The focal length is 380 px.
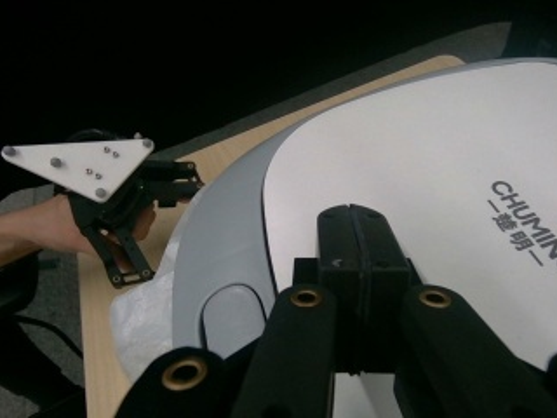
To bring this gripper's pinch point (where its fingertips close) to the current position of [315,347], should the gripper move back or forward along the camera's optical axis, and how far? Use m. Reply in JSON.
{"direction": "back", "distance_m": 0.053}

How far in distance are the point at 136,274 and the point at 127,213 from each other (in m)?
0.052

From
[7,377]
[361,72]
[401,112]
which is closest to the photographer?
[401,112]

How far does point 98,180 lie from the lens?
0.282 m

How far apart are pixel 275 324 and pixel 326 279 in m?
0.016

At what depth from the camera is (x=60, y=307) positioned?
1.236 meters

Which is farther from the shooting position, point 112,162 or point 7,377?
point 7,377

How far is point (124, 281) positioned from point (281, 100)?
123.9 centimetres

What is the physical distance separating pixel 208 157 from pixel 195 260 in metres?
0.416

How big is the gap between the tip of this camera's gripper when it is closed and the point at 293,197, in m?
0.030

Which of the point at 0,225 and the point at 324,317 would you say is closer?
the point at 324,317

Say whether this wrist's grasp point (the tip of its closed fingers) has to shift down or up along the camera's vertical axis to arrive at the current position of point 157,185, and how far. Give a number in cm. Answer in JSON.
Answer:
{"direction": "up", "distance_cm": 2.8}

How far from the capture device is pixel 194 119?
138.2 cm

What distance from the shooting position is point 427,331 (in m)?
0.060

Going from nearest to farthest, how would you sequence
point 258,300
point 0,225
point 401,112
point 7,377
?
point 258,300 < point 401,112 < point 0,225 < point 7,377

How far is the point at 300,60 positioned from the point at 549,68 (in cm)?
127.2

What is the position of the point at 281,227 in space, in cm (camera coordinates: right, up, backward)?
(0.1, -0.6, -12.9)

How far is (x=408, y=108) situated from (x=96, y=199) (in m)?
0.225

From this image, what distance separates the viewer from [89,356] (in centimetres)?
39.1

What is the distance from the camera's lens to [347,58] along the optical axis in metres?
1.386

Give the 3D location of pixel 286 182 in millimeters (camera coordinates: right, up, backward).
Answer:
(3, 10, -142)

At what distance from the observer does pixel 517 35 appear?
1.314 metres

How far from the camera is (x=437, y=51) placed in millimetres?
1480

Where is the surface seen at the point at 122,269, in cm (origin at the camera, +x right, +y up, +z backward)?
(-12.9, -5.0, -32.5)

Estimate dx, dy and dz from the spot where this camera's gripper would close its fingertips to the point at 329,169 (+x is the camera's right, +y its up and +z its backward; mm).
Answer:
(2, 21, -31)

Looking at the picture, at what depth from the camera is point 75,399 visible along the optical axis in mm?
545

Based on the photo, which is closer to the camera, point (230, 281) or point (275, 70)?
point (230, 281)
